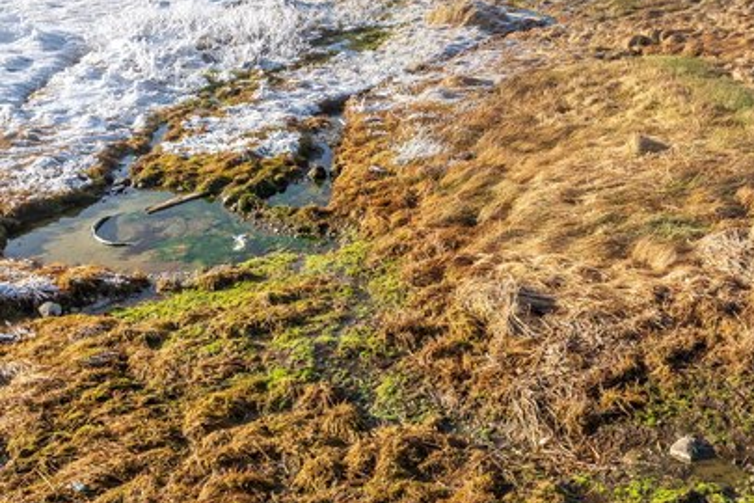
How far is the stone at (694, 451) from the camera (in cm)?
509.4
